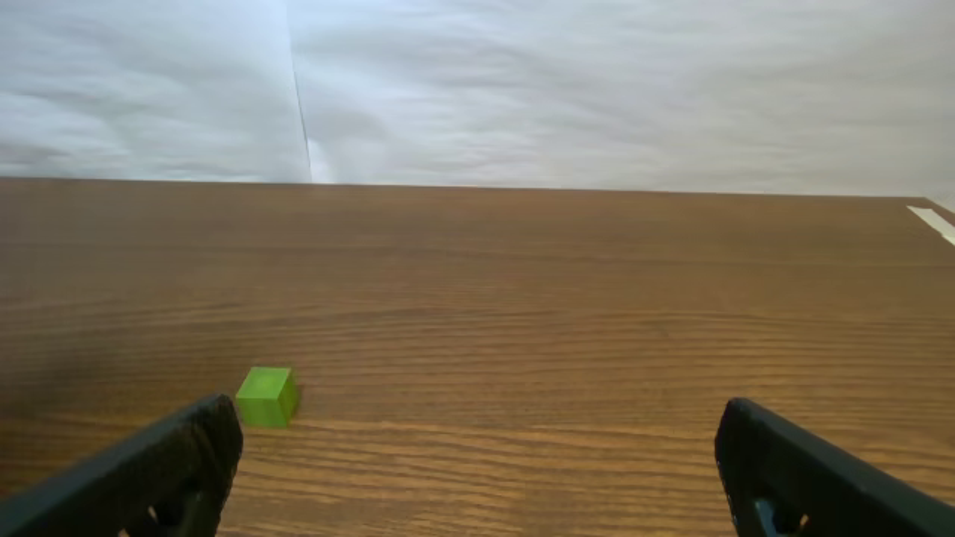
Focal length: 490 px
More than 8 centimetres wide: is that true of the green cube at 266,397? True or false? false
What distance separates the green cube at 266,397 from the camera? The green cube at 266,397 has a depth from the camera of 30.2 centimetres.
